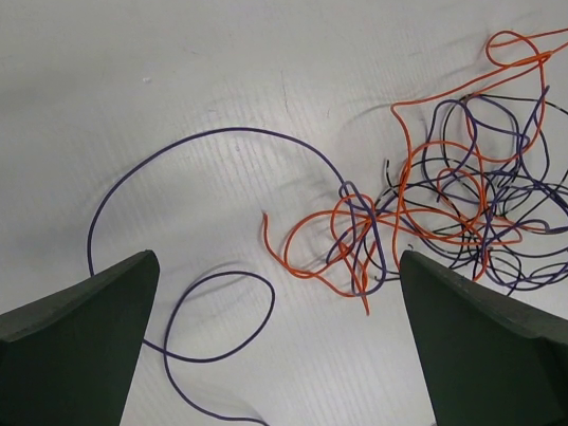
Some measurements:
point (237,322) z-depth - 26 cm.
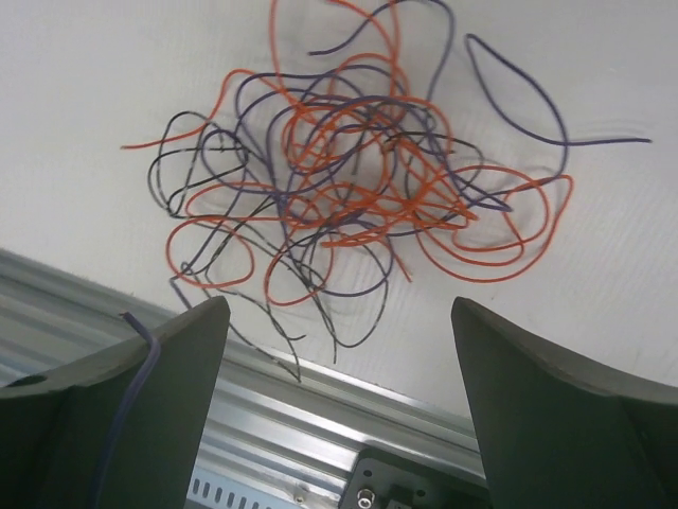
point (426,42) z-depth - 23 cm.
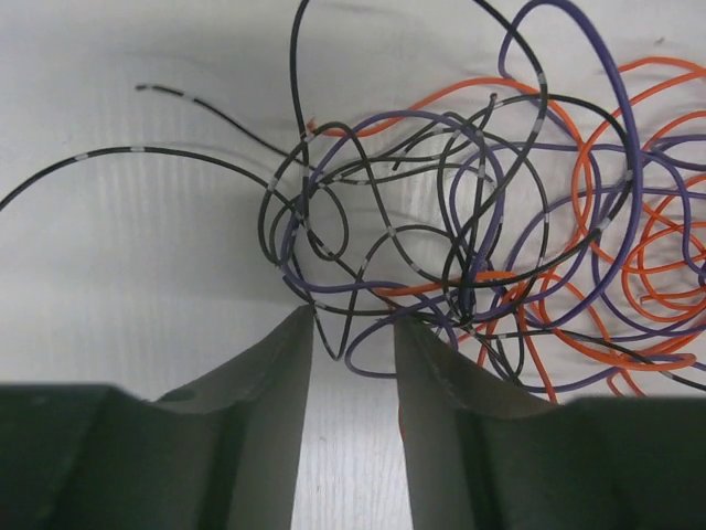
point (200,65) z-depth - 14 cm.
